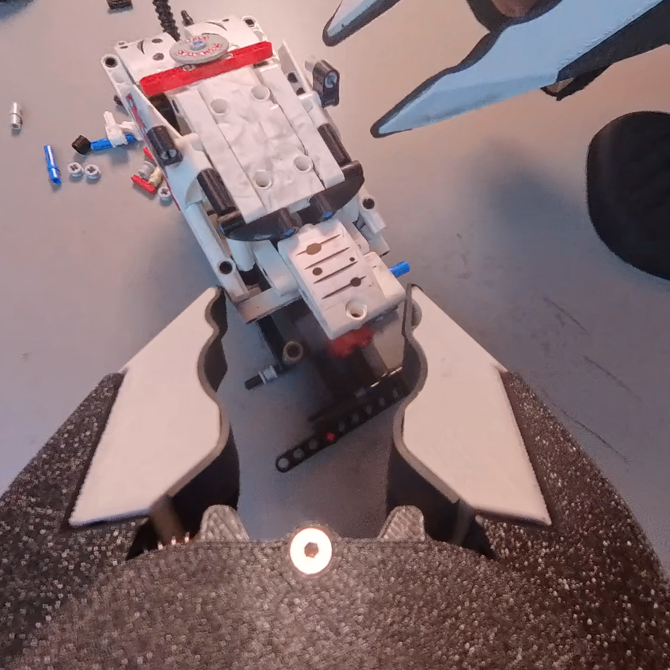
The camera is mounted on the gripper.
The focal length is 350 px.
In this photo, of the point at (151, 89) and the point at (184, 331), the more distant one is the point at (151, 89).
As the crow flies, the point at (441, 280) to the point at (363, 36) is 20.2 cm.
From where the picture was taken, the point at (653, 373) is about 21.9 cm away.
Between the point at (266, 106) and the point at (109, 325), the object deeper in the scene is the point at (109, 325).
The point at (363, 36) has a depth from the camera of 26.3 cm.
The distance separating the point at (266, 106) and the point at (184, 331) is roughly 8.8 cm.
